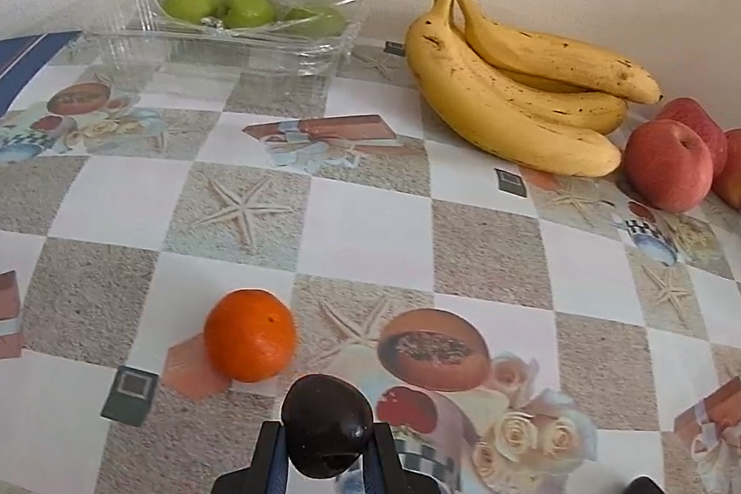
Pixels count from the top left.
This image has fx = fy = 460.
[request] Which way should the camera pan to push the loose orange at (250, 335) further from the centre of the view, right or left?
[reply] Right
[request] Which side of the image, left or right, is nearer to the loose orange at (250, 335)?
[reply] Left
